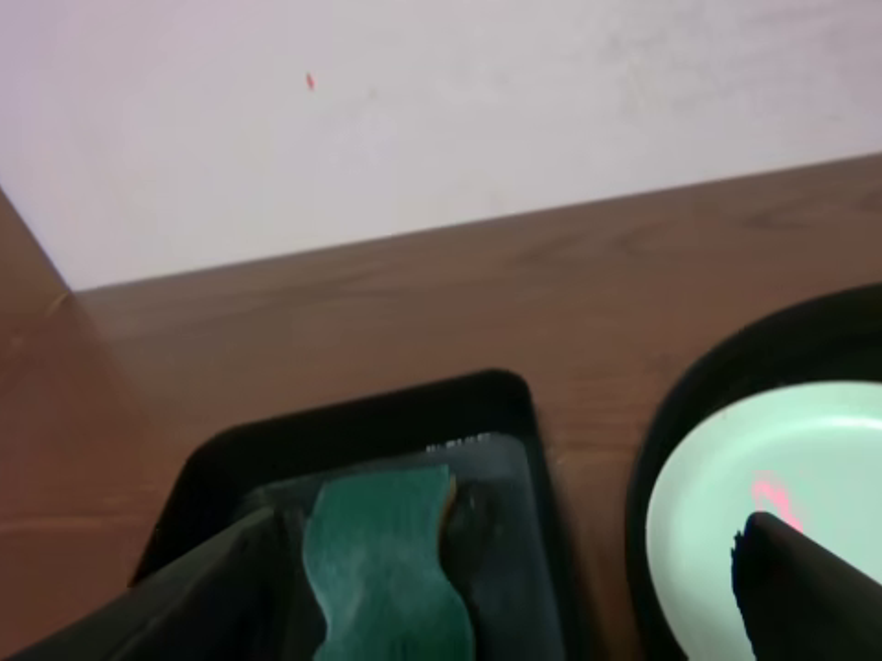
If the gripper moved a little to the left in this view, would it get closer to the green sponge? Yes.
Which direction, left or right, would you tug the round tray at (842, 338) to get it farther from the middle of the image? Right.
